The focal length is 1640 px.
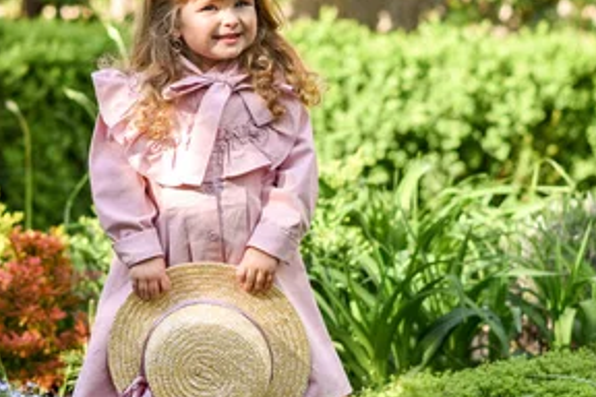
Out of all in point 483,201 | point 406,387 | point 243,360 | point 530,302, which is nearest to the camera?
point 243,360

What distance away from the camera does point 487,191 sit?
5999mm

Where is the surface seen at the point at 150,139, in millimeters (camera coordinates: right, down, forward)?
(-381, -152, 4195)

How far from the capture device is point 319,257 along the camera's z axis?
5700 millimetres

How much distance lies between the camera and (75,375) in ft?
17.6

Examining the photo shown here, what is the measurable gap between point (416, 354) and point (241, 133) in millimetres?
1321

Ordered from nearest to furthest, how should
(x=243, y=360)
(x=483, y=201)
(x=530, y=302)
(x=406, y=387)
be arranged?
1. (x=243, y=360)
2. (x=406, y=387)
3. (x=530, y=302)
4. (x=483, y=201)

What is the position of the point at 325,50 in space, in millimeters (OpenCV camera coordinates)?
(133, -704, 7777)

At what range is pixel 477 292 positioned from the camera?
5202mm

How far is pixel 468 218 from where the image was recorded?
6.22 meters

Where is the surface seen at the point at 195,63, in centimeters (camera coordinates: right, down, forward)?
(-27, -36, 432)

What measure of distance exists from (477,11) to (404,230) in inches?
163

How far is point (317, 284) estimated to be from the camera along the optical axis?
5.67 m

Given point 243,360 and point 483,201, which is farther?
point 483,201

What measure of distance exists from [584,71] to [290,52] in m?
4.13

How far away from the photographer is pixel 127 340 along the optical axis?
13.6ft

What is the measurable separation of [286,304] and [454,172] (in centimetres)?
374

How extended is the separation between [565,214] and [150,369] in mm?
2395

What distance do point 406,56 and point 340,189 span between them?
5.32 ft

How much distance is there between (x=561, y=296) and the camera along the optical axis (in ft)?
17.3

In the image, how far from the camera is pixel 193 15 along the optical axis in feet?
13.7

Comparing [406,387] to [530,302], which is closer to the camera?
[406,387]

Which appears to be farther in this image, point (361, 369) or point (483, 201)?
point (483, 201)
